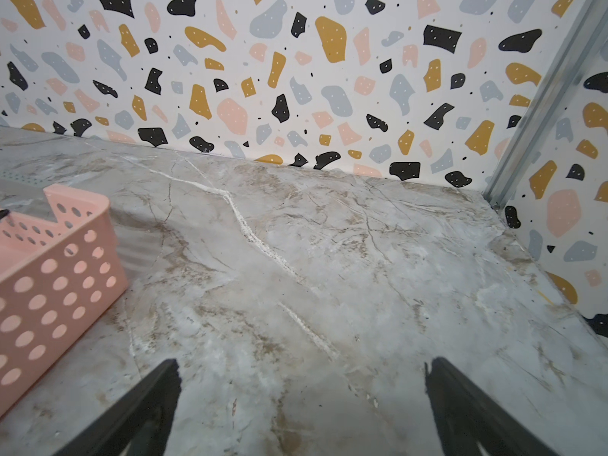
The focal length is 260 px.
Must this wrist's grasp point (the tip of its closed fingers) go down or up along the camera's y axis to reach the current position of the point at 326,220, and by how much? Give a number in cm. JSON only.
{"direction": "up", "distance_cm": 5.9}

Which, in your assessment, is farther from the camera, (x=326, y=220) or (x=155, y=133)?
(x=155, y=133)

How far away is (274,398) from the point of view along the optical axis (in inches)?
7.16

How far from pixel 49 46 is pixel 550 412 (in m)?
0.791

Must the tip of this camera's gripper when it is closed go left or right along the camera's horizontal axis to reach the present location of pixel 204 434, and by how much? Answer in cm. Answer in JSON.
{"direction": "left", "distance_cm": 6.3}

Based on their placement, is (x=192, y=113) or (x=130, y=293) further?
(x=192, y=113)

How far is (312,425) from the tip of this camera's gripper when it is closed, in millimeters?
107

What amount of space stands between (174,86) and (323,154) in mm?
288

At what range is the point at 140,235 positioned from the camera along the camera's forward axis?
0.971 ft

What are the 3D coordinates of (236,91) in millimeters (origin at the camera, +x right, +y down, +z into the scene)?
(-118, -223, 443)

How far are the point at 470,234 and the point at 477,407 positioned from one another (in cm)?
33.3

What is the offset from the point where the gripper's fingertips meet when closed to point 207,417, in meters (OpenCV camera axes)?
(-0.063, 0.068, 0.076)

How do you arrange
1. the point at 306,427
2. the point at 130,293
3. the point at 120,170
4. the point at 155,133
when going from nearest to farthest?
the point at 306,427, the point at 130,293, the point at 120,170, the point at 155,133

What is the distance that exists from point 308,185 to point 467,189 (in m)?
0.309

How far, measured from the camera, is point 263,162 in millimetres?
459

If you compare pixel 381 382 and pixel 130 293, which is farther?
pixel 130 293

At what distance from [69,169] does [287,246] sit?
0.365m

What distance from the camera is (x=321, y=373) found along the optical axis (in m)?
0.197

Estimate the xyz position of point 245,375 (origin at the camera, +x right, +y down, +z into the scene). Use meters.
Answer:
(-0.043, 0.103, 0.192)

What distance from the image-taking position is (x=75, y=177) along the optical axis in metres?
0.377

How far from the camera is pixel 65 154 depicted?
0.424m

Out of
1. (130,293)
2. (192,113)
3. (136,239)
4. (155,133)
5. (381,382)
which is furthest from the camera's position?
(155,133)

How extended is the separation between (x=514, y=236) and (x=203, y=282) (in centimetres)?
40.4

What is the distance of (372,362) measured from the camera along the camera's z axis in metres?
0.207

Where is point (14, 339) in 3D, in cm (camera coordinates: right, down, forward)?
(-17.2, 6.2, 15.3)

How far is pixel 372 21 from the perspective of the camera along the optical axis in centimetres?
36.7

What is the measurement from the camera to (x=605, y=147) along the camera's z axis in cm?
31.8
